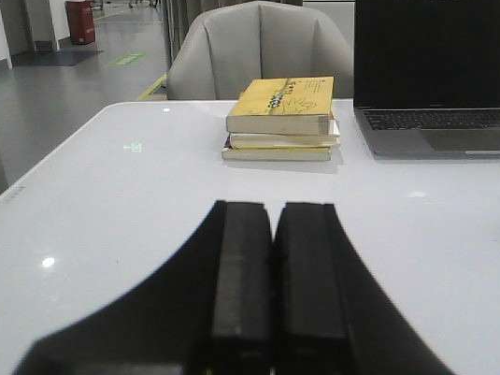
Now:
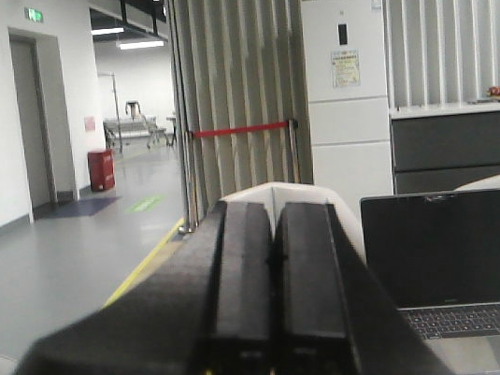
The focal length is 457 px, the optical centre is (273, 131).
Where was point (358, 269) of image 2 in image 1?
on the gripper
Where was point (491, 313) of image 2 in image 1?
[475, 115]
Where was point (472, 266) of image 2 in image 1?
[463, 72]
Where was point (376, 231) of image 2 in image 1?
[368, 29]
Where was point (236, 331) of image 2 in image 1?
on the gripper
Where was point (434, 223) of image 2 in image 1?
[431, 23]
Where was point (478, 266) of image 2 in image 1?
[469, 71]
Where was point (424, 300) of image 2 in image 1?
[409, 103]
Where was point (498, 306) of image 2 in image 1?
[484, 110]
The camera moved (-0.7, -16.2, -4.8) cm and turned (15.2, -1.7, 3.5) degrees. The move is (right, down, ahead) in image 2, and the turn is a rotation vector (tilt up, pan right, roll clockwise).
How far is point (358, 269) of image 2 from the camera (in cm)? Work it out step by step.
In image 1: it moves with the camera, so can't triangulate
Depth ≈ 8.9 cm
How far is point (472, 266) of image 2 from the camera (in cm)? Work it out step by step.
In image 1: (463, 72)
Lens distortion: small
Corrected for the turn = (463, 72) rotated by (-15.2, 1.7, -3.5) degrees = (478, 182)
Disparity in y = 182 - 266 = -84 px
Pixels from centre = 182 - 131 = 51 px
Depth = (focal length · move down - pixels from centre · move ahead) / disparity = (457 · (-16.2) - 51 · (-4.8)) / (-84) = (-7403.4 - (-244.8)) / (-84) = -7158.6 / (-84) = 85.2 cm
